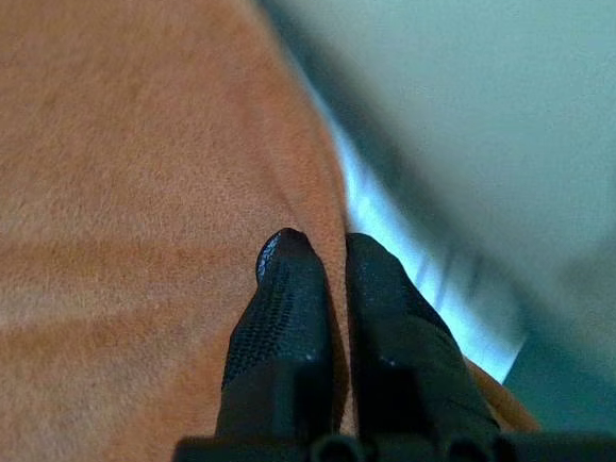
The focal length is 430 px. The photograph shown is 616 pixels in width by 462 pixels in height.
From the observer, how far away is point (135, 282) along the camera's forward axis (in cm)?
9.7

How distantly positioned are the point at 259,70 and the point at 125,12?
1.39 inches

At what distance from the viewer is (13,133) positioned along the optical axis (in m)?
0.098

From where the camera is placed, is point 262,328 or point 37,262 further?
point 37,262

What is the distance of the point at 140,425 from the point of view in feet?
0.295

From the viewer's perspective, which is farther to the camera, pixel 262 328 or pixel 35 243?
pixel 35 243

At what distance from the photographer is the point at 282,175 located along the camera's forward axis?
9.5cm

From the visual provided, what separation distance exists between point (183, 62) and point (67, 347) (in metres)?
0.071

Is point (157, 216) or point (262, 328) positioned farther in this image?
point (157, 216)

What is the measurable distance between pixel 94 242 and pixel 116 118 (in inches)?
1.17

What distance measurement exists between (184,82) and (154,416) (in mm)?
76

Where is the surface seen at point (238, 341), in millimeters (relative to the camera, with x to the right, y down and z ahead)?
(-11, 17, 66)

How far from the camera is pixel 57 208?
0.097 m

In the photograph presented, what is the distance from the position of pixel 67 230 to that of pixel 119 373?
3.5 centimetres

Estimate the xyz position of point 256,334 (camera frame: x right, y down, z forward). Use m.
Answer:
(-0.008, 0.016, 0.065)

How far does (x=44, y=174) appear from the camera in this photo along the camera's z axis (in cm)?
9.8

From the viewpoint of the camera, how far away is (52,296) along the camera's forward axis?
0.314 feet

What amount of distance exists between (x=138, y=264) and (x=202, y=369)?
2.8cm

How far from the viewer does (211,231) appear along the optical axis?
9.9 centimetres

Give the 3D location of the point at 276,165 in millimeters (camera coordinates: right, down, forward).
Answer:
(-7, -15, 97)

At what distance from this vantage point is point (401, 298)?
0.234 feet
